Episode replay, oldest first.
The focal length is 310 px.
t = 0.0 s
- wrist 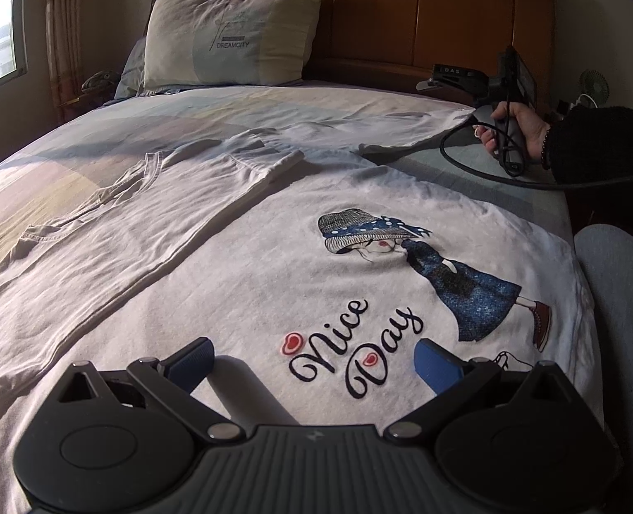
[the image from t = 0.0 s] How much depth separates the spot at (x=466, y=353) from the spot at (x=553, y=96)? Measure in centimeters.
42.2 cm.
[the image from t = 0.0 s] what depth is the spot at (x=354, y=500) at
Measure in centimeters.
3.9 cm.
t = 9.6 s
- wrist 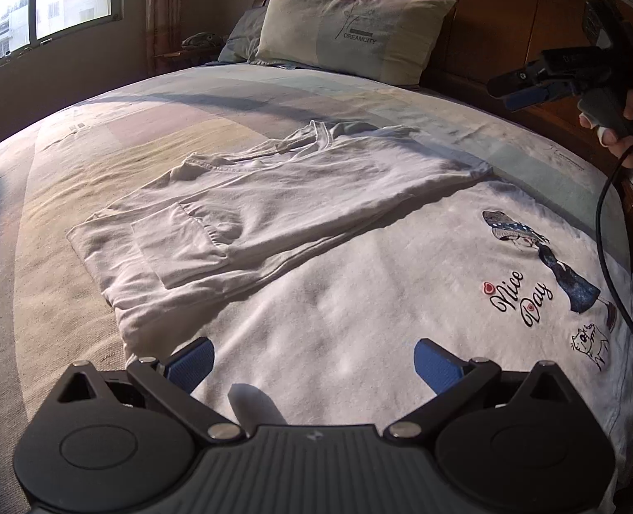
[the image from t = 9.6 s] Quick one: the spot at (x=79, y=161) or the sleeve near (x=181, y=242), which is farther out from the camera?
The spot at (x=79, y=161).
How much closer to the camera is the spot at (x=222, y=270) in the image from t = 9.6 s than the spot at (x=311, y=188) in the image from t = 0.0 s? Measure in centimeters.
6.8 cm.
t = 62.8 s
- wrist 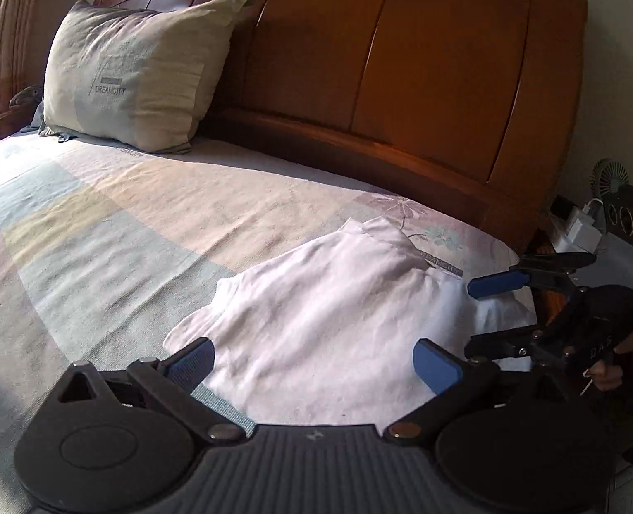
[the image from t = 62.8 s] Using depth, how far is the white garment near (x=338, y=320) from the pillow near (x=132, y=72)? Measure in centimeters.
59.4 cm.
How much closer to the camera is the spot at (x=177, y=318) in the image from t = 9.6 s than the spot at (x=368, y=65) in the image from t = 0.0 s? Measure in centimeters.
56.4 cm.
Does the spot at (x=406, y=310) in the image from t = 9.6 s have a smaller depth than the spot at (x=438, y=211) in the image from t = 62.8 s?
Yes.
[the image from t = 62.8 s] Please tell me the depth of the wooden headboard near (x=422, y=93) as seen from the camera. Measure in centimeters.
44.1 cm.
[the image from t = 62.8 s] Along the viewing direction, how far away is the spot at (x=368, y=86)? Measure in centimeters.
47.8 cm.
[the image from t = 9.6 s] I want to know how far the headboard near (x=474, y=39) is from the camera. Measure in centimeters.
67.7 cm.
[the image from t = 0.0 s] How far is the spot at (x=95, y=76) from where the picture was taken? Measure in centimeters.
116.8 cm.
